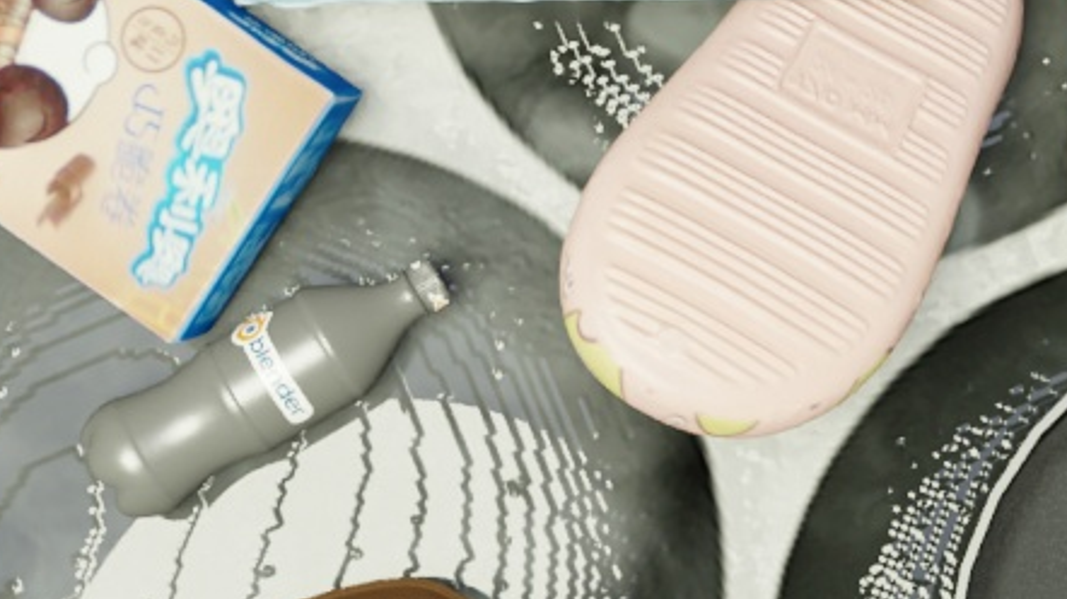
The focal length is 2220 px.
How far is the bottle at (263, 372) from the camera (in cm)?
63.7
